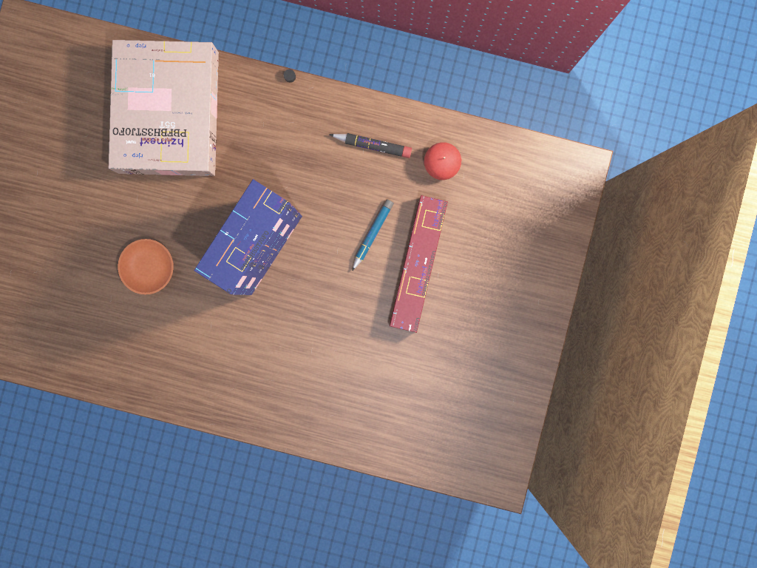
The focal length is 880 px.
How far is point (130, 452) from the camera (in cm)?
220.6
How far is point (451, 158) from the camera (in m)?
1.388
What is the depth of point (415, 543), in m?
2.202
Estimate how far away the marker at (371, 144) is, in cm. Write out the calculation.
Physical size ≈ 13.5 cm
Endpoints: (329, 134), (410, 153)
Size in pixels = √((410 − 329)² + (153 − 134)²) = 83 px
Depth = focal length × physical size ÷ size in pixels = 880 × 13.5 ÷ 83 = 143.1 cm
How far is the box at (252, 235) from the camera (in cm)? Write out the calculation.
Physical size ≈ 15.2 cm
Endpoints: (219, 287), (278, 196)
Size in pixels = √((278 − 219)² + (287 − 196)²) = 108 px
Depth = focal length × physical size ÷ size in pixels = 880 × 15.2 ÷ 108 = 123.9 cm
